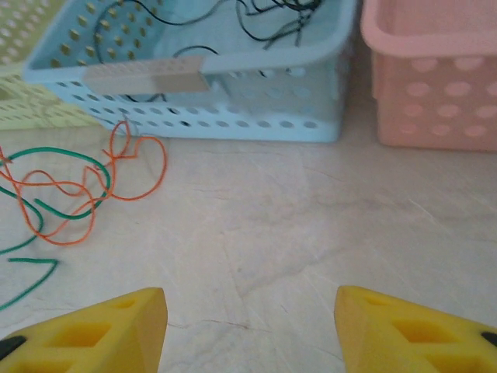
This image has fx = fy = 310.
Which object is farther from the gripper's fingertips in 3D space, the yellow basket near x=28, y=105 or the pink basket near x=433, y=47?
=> The yellow basket.
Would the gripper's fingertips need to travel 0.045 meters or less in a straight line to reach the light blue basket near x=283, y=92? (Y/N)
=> N.
